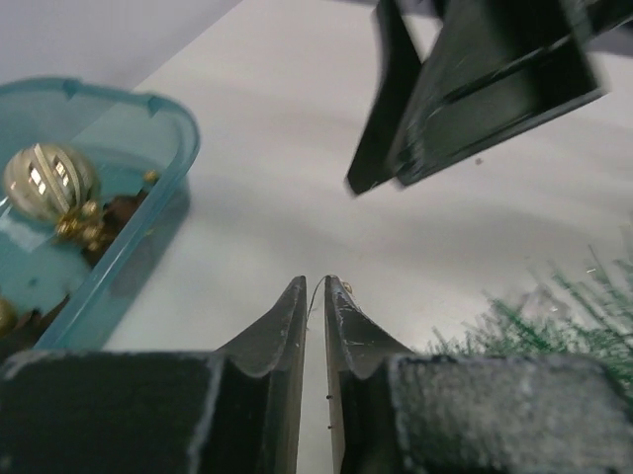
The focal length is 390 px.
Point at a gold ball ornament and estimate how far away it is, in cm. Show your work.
Pixel: (49, 180)
Opposite edges: (31, 146), (67, 212)
Apparent size = sqrt((67 - 31)^2 + (212 - 146)^2) = 75 px
True size: about 6.7 cm
Depth = focal length * true size / apparent size = 390 * 6.7 / 75 = 34.8 cm
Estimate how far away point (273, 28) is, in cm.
60.3
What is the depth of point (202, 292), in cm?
34.0
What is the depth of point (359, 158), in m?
0.226
